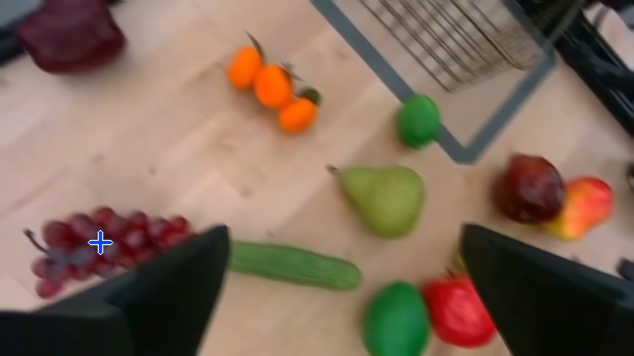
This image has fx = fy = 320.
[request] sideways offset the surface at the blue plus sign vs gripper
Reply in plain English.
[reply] I need to move sideways to line up with the surface at the blue plus sign, and the move is 19.6 cm to the left.
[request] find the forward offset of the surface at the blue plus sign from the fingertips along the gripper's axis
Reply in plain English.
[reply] Looking down the gripper's axis, the fingertips are behind the surface at the blue plus sign by 13.8 cm.
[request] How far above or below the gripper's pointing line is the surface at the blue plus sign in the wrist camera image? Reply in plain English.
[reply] Aligning the fingers with the surface at the blue plus sign, as seen in the wrist camera, takes a vertical move of 8.6 cm down.
